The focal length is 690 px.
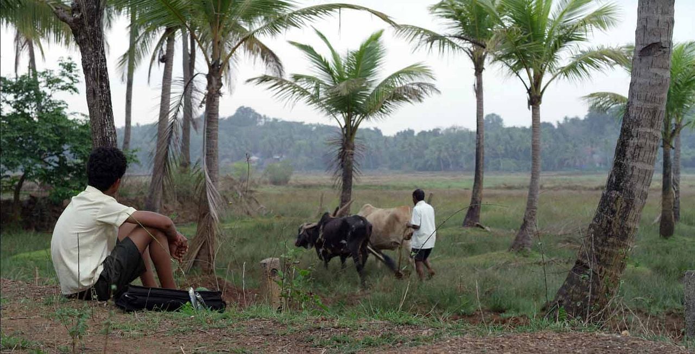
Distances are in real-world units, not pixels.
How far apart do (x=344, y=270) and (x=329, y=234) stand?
693 mm

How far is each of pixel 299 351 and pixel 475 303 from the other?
5.16 meters

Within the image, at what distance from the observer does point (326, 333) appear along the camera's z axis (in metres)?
5.27

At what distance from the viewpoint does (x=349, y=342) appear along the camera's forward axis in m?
5.03

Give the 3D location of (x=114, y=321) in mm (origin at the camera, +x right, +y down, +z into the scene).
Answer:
(-1929, 1195, 5750)

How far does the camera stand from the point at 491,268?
1262 centimetres

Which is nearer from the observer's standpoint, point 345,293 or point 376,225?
point 345,293

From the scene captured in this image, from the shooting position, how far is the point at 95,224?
18.5 ft

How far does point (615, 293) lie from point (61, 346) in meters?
5.14

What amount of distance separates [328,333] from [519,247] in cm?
1080

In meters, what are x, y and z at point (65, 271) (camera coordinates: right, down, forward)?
(-2.32, 0.78, 5.72)

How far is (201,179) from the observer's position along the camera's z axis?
11188 millimetres

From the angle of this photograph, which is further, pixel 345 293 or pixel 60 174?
pixel 60 174

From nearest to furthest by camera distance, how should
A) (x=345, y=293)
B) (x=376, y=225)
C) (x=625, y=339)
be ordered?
(x=625, y=339) < (x=345, y=293) < (x=376, y=225)

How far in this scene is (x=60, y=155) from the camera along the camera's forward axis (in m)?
18.1

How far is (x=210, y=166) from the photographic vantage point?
461 inches

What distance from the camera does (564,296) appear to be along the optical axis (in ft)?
23.7

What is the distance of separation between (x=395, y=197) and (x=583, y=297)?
3106 centimetres

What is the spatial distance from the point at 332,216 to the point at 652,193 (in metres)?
36.4

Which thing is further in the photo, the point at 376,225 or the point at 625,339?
the point at 376,225

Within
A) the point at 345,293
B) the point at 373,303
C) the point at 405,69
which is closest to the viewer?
the point at 373,303

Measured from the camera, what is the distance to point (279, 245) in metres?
13.8

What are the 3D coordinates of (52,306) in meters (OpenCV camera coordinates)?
(-2.81, 1.23, 6.62)
